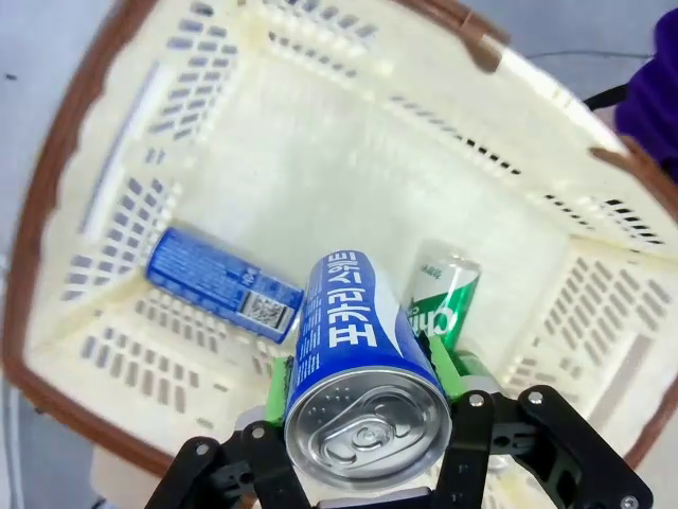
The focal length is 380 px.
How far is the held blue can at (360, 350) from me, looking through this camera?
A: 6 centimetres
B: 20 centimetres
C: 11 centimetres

C

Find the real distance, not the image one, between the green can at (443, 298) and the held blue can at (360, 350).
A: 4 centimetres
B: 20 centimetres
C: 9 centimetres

B

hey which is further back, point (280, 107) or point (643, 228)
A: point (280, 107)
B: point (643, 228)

A

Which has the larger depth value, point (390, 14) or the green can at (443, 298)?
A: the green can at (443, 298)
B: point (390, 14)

A

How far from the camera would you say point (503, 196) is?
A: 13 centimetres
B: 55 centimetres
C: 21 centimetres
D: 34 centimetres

D

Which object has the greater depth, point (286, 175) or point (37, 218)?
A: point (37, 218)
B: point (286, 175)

B

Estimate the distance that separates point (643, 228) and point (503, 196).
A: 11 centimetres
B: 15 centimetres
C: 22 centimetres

B

